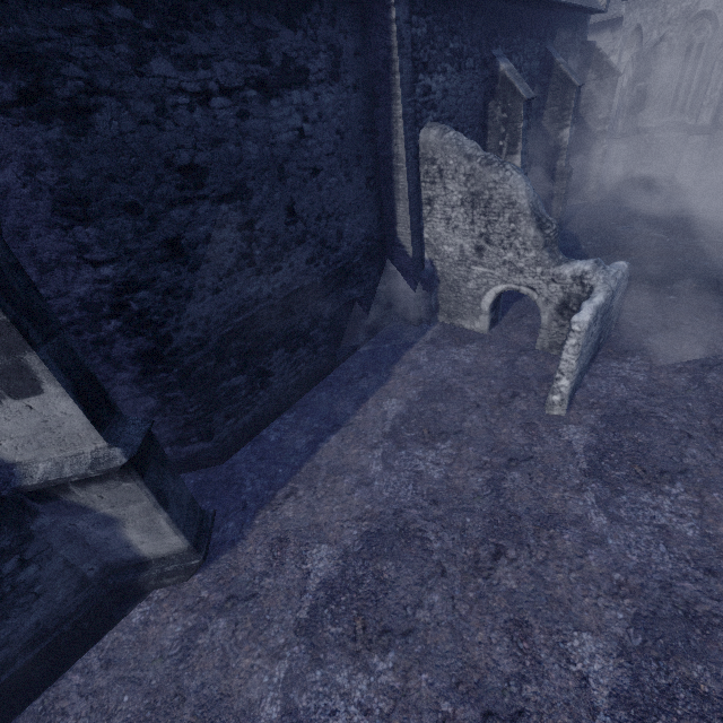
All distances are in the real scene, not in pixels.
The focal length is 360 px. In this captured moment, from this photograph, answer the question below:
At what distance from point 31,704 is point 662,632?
23.9 feet

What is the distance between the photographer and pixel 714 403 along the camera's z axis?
21.0 ft

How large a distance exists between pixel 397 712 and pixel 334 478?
123 inches

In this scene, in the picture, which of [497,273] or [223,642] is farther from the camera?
[497,273]

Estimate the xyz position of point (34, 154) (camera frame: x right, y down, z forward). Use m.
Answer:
(-3.61, -2.29, 3.99)

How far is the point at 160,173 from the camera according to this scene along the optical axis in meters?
4.89

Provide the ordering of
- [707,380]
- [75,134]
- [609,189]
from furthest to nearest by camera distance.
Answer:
[609,189]
[707,380]
[75,134]

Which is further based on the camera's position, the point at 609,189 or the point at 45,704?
the point at 609,189

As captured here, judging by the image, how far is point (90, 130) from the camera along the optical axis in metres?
4.22

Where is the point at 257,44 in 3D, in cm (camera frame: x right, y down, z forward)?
(-156, -474, 541)

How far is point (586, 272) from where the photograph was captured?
7.05m

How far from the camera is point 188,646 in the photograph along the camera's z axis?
452cm

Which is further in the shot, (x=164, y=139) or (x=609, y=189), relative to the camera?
(x=609, y=189)

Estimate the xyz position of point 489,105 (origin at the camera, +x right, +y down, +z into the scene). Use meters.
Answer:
(3.48, -6.95, 9.81)

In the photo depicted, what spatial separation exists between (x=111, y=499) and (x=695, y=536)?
7341 millimetres

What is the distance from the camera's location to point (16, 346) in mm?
3254

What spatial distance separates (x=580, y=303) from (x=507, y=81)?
21.0 ft

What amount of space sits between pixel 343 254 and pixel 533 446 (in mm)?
5459

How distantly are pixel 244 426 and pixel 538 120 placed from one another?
1422cm

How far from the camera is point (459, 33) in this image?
26.4 ft

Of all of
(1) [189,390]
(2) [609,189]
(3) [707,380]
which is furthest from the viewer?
(2) [609,189]

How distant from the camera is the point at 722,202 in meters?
14.5

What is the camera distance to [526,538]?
16.4 feet
